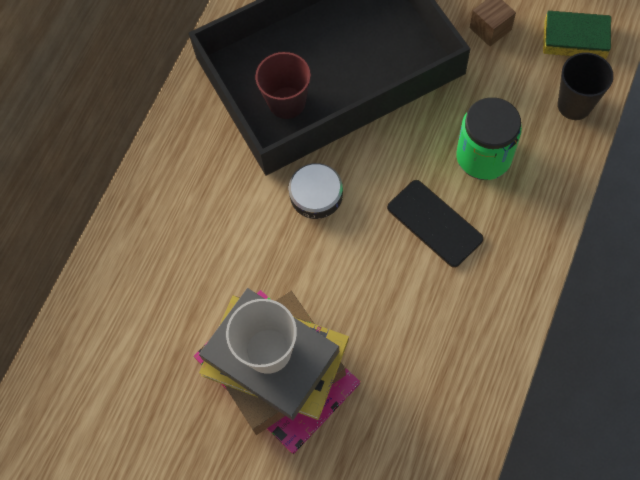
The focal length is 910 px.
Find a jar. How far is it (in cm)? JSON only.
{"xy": [488, 138], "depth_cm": 135.0}
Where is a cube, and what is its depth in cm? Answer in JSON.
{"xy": [492, 20], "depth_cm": 150.6}
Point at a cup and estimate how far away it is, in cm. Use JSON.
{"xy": [583, 80], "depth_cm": 147.5}
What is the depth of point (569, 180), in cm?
144.7
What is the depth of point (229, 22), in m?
1.51
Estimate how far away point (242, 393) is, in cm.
127.9
